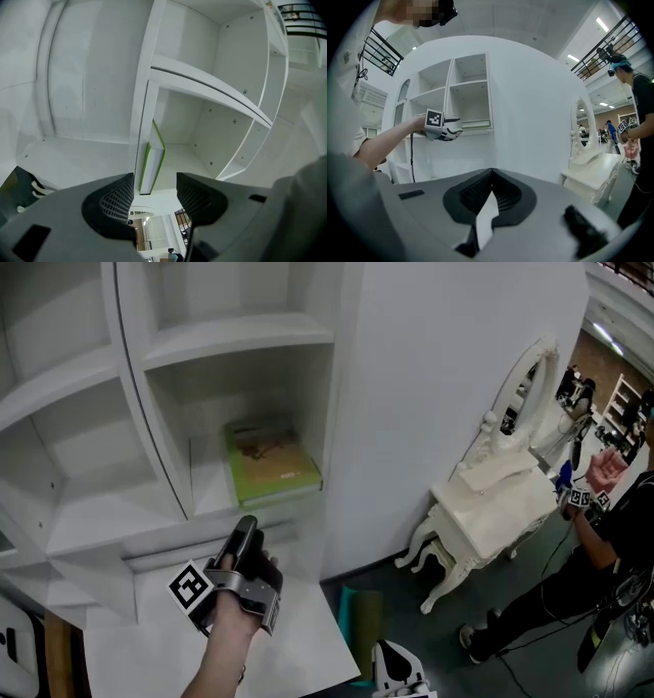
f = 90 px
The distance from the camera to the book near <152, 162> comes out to 15 centimeters.
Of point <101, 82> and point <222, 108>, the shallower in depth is point <101, 82>.
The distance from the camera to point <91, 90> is 26 centimeters.
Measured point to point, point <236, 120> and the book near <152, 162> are 30 centimeters apart.
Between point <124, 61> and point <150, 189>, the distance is 42 centimeters.
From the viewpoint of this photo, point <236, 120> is 26 centimeters away.
